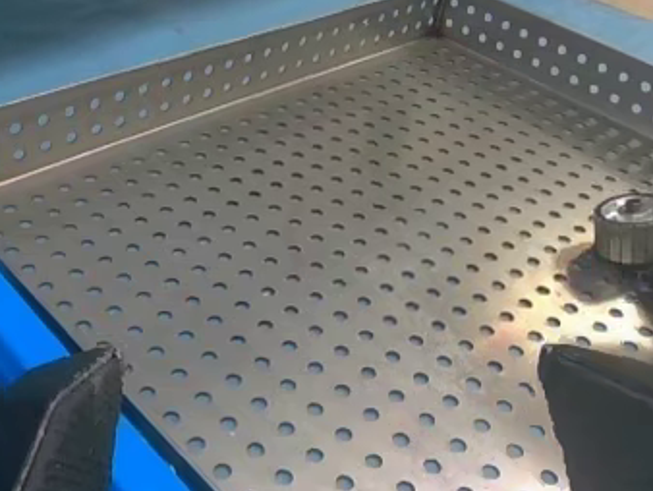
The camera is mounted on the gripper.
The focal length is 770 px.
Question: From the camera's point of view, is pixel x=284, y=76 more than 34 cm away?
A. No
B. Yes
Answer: B. Yes

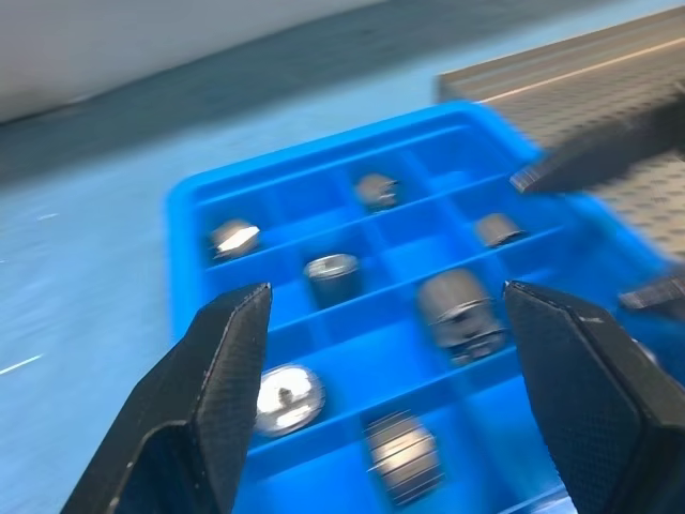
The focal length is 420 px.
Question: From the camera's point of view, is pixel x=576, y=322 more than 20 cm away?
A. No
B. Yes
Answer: A. No

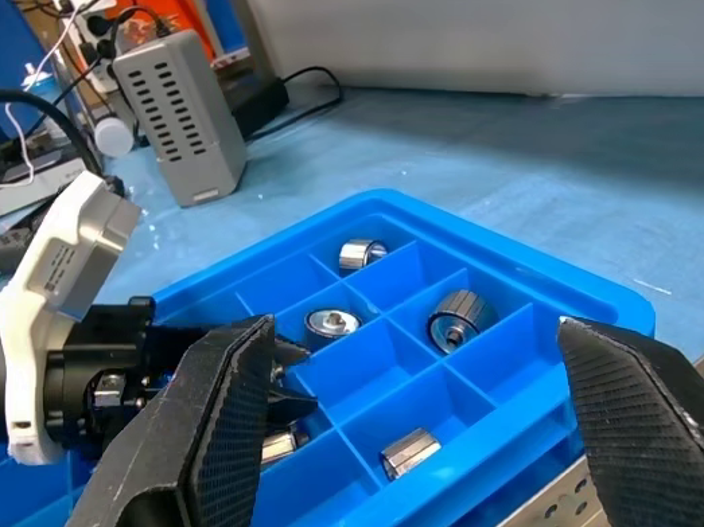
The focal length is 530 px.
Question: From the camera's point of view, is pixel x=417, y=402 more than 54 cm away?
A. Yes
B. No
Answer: B. No

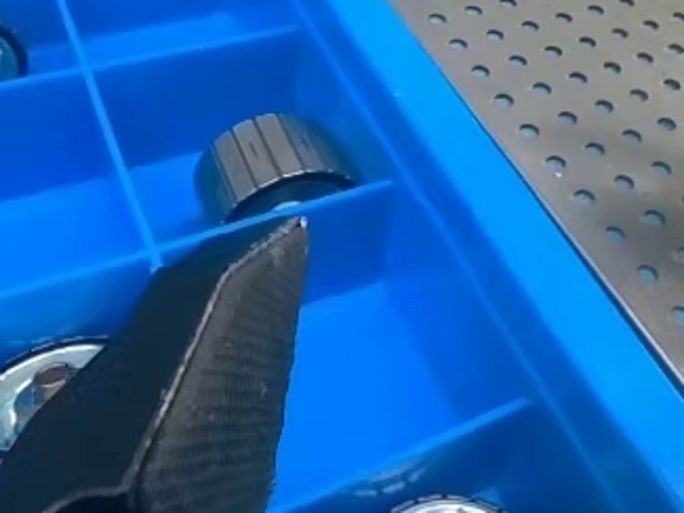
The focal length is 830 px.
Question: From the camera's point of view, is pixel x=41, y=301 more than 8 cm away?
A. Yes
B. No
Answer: A. Yes

